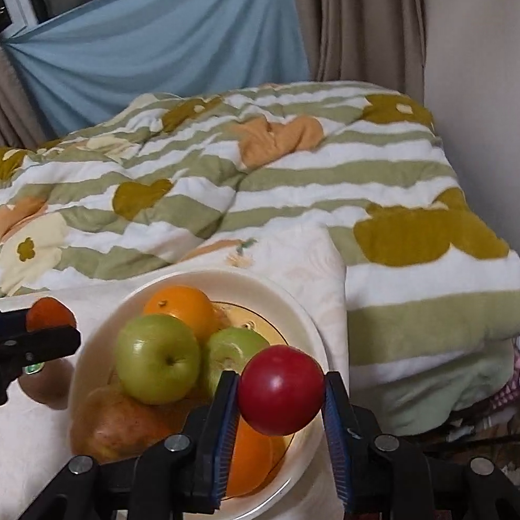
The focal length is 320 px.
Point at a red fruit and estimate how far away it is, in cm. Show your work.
Pixel: (282, 382)
Endpoints: (237, 390), (324, 390)
Size in the image = 324 - 237 = 87 px
Real size ~ 3.0 cm
Depth = focal length * real size / size in the image = 320 * 3.0 / 87 = 11.0 cm
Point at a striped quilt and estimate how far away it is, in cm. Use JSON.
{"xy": [25, 211], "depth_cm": 72.8}
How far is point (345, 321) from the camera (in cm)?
24.2
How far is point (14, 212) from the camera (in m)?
0.71
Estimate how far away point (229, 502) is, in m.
0.17
